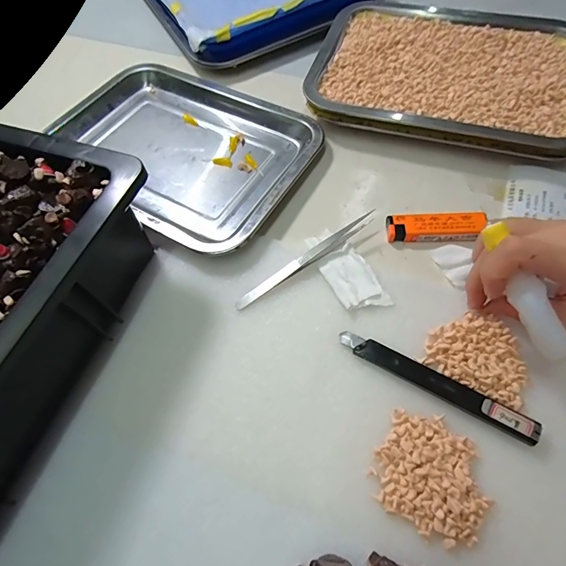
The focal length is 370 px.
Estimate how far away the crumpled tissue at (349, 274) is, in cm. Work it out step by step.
Opposite edges: (326, 230), (376, 306)
Actual size across the view ≈ 7.3 cm
Apparent size = √((376 − 326)² + (306 − 230)²) = 91 px
Distance from the camera = focal length × actual size ÷ apparent size = 370 × 7.3 ÷ 91 = 29.7 cm
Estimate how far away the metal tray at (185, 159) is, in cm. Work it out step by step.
Opposite edges: (110, 78), (275, 209)
Actual size across the view ≈ 21.0 cm
Apparent size = √((275 − 110)² + (209 − 78)²) = 211 px
Distance from the camera = focal length × actual size ÷ apparent size = 370 × 21.0 ÷ 211 = 36.8 cm
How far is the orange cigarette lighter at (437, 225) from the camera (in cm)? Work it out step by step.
Opposite edges: (385, 227), (487, 224)
Actual size across the view ≈ 8.6 cm
Apparent size = √((487 − 385)² + (227 − 224)²) = 102 px
Distance from the camera = focal length × actual size ÷ apparent size = 370 × 8.6 ÷ 102 = 31.2 cm
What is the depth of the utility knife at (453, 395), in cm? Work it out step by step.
Opposite edges: (338, 334), (540, 436)
Actual size across the view ≈ 15.3 cm
Apparent size = √((540 − 338)² + (436 − 334)²) = 226 px
Distance from the camera = focal length × actual size ÷ apparent size = 370 × 15.3 ÷ 226 = 25.0 cm
